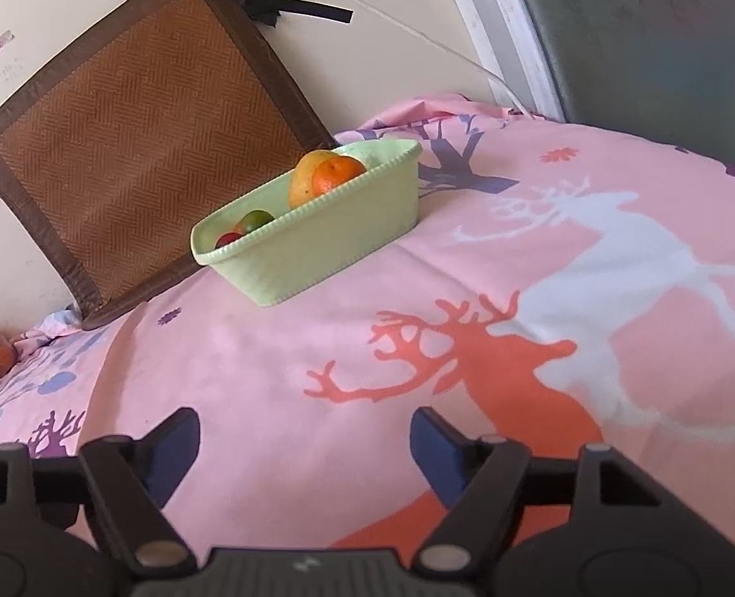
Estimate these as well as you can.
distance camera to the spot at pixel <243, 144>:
54.4 centimeters
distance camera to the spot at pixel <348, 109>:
58.9 centimeters
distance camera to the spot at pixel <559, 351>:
18.2 centimeters
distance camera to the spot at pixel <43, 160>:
48.5 centimeters
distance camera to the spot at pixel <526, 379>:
17.8 centimeters
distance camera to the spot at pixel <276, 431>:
21.0 centimeters
